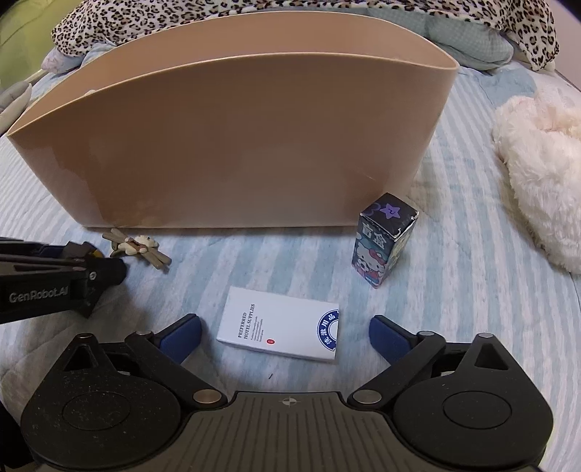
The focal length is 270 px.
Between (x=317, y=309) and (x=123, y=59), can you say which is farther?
(x=123, y=59)

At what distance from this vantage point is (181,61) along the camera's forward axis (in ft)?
0.733

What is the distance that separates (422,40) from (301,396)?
204 mm

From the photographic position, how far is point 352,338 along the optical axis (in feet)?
0.467

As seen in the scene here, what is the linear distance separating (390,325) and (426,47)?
167 mm

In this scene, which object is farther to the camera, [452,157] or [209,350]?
[452,157]

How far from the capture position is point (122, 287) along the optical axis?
0.159m

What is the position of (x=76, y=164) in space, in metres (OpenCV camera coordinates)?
(-0.123, -0.052, 0.115)

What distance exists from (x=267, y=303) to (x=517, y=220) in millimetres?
228

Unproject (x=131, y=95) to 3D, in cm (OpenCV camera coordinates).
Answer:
(-6.4, -6.5, 8.3)

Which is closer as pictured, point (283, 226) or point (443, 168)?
point (283, 226)

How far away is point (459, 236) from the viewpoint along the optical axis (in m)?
0.172

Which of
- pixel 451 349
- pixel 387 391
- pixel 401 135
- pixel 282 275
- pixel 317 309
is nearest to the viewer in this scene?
pixel 387 391

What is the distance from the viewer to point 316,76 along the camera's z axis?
0.271 feet

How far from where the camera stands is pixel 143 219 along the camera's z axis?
6.41 inches

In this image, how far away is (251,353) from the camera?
0.454 feet

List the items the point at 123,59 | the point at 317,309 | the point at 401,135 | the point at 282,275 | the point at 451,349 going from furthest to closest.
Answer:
the point at 123,59 > the point at 282,275 > the point at 317,309 > the point at 401,135 > the point at 451,349

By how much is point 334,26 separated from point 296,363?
0.289 m

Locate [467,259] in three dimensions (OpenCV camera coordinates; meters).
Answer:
(0.127, 0.003, 0.163)

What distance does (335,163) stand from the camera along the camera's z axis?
12.3cm

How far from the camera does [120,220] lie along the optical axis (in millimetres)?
165

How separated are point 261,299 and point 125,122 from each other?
0.359 feet

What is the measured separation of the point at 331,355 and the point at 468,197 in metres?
0.177
